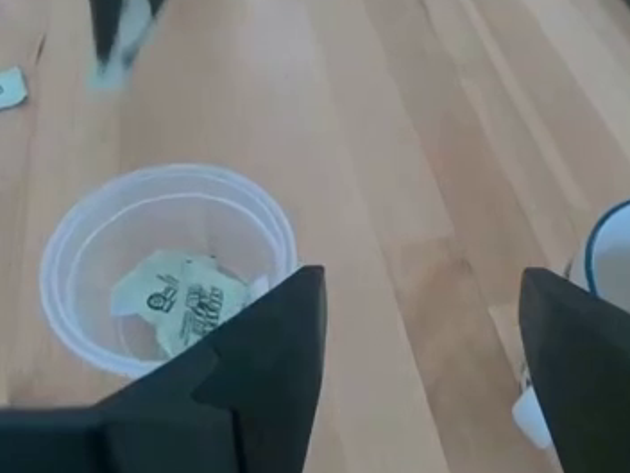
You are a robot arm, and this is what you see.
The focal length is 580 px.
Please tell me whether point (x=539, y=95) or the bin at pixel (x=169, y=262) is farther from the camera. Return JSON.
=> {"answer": "point (x=539, y=95)"}
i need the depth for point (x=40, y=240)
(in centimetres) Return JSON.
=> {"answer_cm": 31.9}
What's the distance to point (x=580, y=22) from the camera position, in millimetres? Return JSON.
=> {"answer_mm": 471}
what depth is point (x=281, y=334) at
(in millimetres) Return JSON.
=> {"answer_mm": 78}
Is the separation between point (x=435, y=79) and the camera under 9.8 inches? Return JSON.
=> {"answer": false}
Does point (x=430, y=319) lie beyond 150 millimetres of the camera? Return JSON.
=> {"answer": true}
